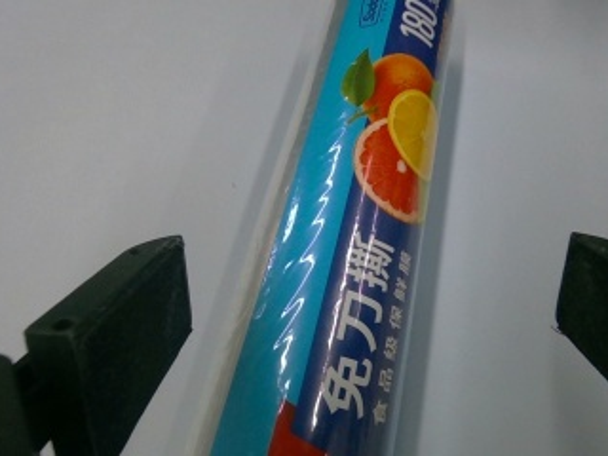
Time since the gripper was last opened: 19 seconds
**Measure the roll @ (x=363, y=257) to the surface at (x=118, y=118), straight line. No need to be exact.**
approx 19cm

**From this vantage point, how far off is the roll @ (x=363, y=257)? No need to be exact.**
11cm or so.

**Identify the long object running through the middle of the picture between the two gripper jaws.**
It is a roll of cling film in printed packaging.

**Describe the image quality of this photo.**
Slightly soft and grainy

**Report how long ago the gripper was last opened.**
19 seconds

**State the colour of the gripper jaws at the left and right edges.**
Black

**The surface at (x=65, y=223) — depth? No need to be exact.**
Close to 22cm.

